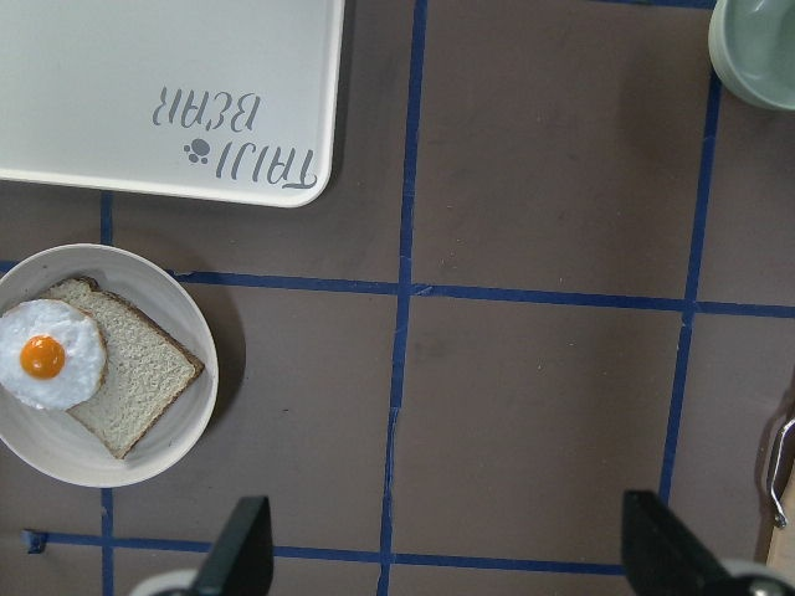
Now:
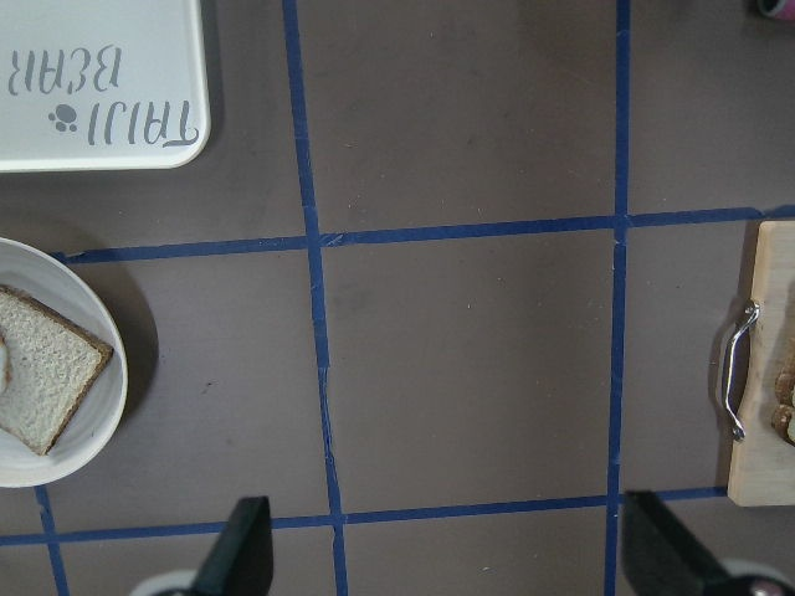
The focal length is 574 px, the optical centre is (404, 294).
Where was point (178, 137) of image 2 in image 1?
[297, 180]
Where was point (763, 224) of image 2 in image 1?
out of view
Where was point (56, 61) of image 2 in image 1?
[200, 100]
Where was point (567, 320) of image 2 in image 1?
[629, 392]
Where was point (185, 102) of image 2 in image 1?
[310, 151]
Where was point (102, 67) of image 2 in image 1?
[240, 111]
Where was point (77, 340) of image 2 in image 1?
[175, 353]
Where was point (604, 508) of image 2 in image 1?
hidden
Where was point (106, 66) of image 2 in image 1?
[244, 111]
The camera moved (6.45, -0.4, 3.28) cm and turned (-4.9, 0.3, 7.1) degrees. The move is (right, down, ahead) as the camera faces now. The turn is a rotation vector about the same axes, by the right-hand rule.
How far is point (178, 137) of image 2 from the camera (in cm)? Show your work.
Match in image 1: (297, 180)
Lens distortion: small
Corrected for the turn = (297, 180) rotated by (4.9, -0.3, -7.1) degrees = (275, 143)
Disparity in x = 275 − 178 = 97 px
Pixels from centre = 275 − 404 = -129 px
Depth = (focal length × move right − pixels from centre × move ahead) / disparity = (574 × 6.45 − (-129) × 3.28) / 97 = (3702.3 − (-423.12)) / 97 = 4125.42 / 97 = 42.5 cm
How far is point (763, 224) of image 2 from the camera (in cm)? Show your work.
Match in image 1: out of view, so can't triangulate
Depth ≈ 44.2 cm
